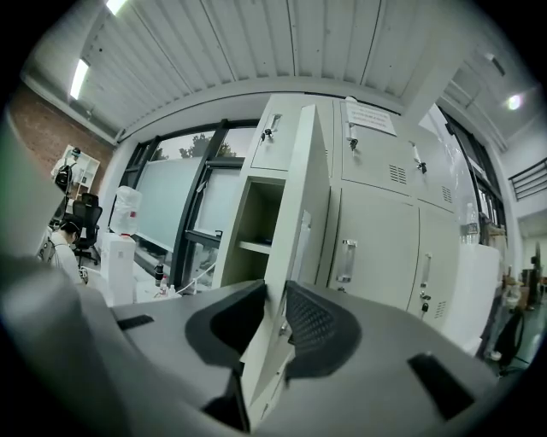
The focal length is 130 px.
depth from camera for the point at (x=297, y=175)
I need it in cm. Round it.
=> Maybe 13 centimetres.
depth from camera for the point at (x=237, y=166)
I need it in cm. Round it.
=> Maybe 126 centimetres.
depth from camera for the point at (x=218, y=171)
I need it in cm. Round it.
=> Maybe 136 centimetres.
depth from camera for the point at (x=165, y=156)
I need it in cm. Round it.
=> Maybe 165 centimetres.
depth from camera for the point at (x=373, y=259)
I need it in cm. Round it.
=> Maybe 30 centimetres.
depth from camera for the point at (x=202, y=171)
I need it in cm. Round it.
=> Maybe 130 centimetres.
